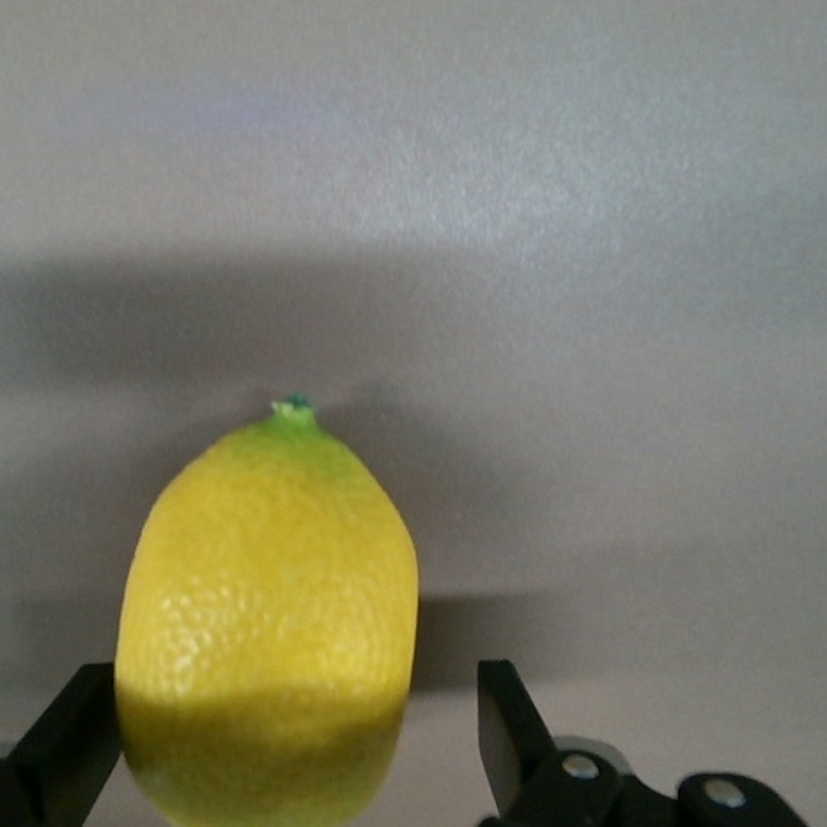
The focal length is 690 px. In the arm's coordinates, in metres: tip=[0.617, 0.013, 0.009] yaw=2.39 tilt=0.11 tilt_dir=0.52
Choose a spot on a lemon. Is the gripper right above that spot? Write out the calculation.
Lemon: at (266, 647)
Where the gripper would land: (299, 677)
Gap right in the picture: about -0.001 m
Gap up in the picture: about 0.033 m
Picture right, in the arm's axes = (cos(yaw), sin(yaw)) = (cos(2.39), sin(2.39)) = (-0.731, 0.683)
Picture up, in the arm's axes = (-sin(yaw), cos(yaw)) = (-0.683, -0.731)
Move = gap right * picture right + gap up * picture up = -0.001 * (-0.731, 0.683) + 0.033 * (-0.683, -0.731) = (-0.022, -0.025) m
Target = tip + move = (0.617, 0.013) + (-0.022, -0.025) = (0.595, -0.012) m
Length of the move = sqrt((-0.022)^2 + (-0.025)^2) = 0.033 m
Lined up (within 0.02 m)? 0.033 >= 0.02, so no
